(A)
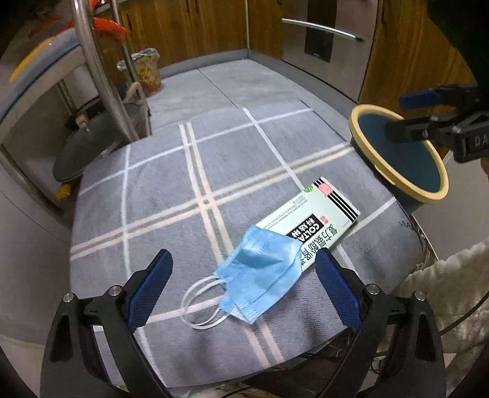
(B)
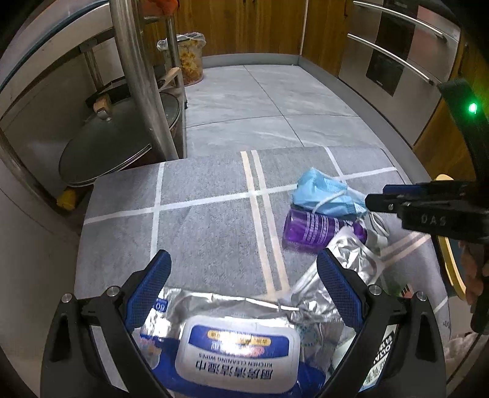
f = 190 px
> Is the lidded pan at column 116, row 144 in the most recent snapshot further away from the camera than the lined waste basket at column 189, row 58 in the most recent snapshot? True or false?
false
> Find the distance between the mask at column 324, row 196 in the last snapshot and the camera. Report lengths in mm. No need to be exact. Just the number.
187
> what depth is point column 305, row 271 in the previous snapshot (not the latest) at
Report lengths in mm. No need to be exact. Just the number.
183
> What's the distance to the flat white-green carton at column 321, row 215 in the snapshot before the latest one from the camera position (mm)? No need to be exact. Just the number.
198
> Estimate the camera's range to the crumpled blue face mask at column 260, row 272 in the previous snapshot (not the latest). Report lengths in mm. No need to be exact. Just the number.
145
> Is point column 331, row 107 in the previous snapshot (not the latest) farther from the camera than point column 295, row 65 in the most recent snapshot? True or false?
false
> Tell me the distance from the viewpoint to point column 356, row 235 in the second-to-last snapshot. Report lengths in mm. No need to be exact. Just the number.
199
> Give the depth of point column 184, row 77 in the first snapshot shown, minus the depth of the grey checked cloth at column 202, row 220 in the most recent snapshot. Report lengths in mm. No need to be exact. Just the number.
882
